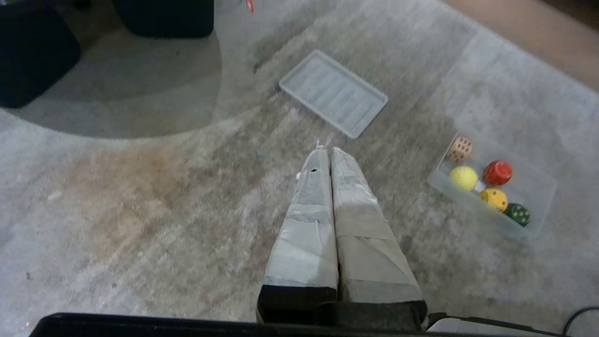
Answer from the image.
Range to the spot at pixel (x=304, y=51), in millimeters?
925 mm
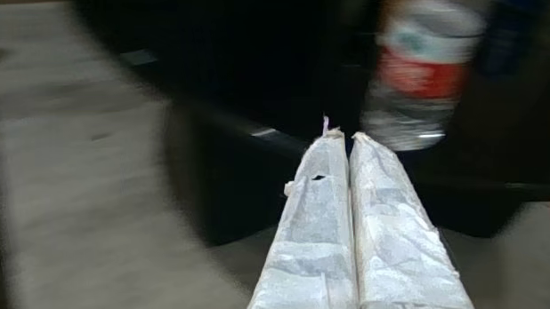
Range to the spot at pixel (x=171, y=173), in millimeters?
1100 mm
